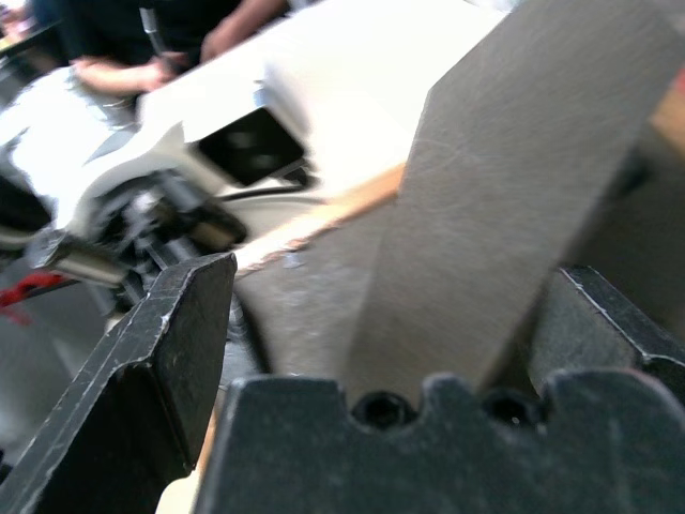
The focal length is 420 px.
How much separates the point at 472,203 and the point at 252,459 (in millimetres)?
81

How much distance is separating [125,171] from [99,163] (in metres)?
0.013

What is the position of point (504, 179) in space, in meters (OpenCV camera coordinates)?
(0.039, -0.018, 0.099)

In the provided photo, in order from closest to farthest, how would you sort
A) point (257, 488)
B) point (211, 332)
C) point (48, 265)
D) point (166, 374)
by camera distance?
1. point (257, 488)
2. point (166, 374)
3. point (211, 332)
4. point (48, 265)

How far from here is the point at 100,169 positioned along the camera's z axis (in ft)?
0.539

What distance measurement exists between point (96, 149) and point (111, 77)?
84.1cm

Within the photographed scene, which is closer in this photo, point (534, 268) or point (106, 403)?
point (106, 403)

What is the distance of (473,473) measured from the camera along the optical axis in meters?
0.041

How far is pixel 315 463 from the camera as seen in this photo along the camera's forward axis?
42 mm

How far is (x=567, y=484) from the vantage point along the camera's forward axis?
4.0 centimetres

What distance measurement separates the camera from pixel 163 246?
15.0 centimetres

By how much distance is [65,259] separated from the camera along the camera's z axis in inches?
5.24

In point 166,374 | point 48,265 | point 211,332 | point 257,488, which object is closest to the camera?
point 257,488

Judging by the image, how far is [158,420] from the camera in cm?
6.4

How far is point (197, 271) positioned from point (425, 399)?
50mm

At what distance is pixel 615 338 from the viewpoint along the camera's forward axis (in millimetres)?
68

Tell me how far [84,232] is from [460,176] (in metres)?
0.145

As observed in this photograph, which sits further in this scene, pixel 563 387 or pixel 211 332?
pixel 211 332

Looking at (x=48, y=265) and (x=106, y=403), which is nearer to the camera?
(x=106, y=403)

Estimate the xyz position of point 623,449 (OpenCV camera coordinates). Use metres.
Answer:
(0.030, 0.020, 0.044)

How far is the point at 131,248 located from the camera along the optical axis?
153 mm

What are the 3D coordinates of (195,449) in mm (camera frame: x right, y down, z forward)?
(-24, 33, 71)
